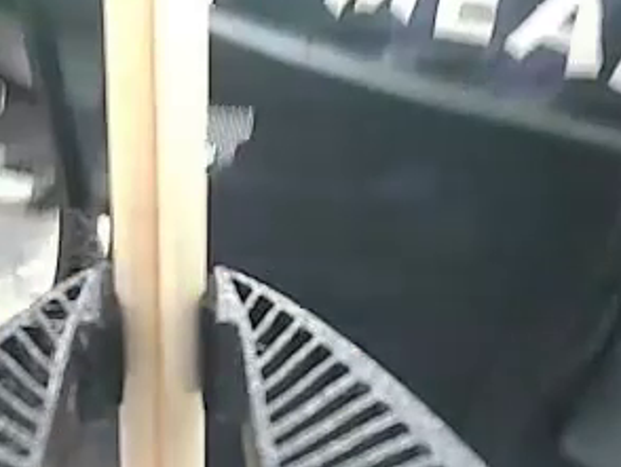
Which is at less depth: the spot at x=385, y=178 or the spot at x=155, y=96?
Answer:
The spot at x=155, y=96.
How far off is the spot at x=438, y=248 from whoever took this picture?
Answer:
0.587 meters.
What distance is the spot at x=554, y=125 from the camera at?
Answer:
0.531 meters.
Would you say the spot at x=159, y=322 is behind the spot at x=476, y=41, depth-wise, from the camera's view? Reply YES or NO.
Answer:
NO.
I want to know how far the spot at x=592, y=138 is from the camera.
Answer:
0.526 meters.
